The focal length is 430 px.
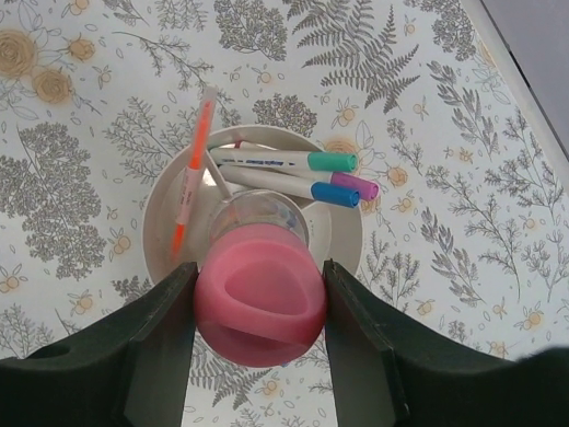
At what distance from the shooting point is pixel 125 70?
0.35 meters

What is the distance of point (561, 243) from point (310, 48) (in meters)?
0.31

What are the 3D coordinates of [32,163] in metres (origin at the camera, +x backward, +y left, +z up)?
(-0.343, 0.208, 0.041)

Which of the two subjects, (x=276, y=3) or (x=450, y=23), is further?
(x=450, y=23)

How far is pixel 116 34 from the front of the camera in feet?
1.16

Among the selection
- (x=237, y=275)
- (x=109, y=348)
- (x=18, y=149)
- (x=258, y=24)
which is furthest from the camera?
(x=258, y=24)

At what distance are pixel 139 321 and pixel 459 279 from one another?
1.254 feet

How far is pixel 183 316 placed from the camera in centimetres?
11.3

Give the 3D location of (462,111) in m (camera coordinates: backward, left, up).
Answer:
(-0.411, -0.167, 0.096)

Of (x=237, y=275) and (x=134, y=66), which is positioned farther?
(x=134, y=66)

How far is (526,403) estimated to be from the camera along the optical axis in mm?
39

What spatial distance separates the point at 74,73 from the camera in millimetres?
347

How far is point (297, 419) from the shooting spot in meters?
0.39

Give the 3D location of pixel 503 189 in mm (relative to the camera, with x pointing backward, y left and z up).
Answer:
(-421, -210, 23)

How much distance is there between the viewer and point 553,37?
0.40 meters

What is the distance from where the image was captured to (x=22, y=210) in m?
0.34

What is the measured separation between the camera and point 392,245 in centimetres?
40.2

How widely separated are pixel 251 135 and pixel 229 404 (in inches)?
9.43

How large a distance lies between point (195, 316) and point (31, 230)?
0.926 ft

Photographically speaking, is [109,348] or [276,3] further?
[276,3]

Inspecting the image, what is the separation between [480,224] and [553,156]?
10.5 cm

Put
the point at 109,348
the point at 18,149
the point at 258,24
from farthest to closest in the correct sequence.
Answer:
the point at 258,24
the point at 18,149
the point at 109,348

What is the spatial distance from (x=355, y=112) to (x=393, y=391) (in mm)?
349
